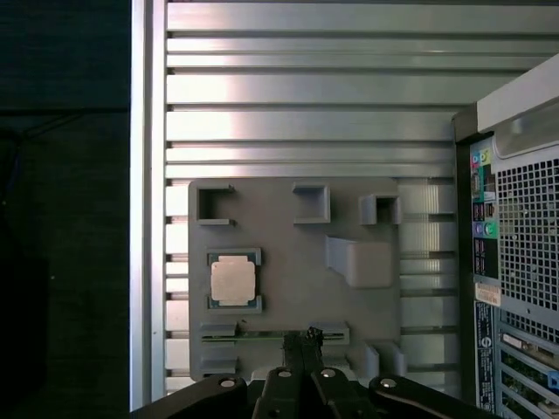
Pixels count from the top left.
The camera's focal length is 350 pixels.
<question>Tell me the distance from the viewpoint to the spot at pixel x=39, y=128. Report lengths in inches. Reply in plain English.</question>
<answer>The distance from the camera to the spot at pixel x=39, y=128 is 43 in.</answer>
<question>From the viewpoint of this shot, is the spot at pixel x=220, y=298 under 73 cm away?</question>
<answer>Yes.</answer>
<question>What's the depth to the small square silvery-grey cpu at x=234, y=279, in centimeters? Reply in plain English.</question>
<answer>From the lens, the small square silvery-grey cpu at x=234, y=279 is about 34 cm away.</answer>
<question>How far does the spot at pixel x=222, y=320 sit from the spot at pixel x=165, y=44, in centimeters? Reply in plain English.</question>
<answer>A string stretched from the spot at pixel x=165, y=44 to the spot at pixel x=222, y=320 would measure 30 cm.</answer>
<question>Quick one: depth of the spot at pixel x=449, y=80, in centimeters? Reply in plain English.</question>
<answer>The depth of the spot at pixel x=449, y=80 is 37 cm.</answer>
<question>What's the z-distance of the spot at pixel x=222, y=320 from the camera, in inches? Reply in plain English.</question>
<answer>The spot at pixel x=222, y=320 appears at a camera distance of 14 in.</answer>
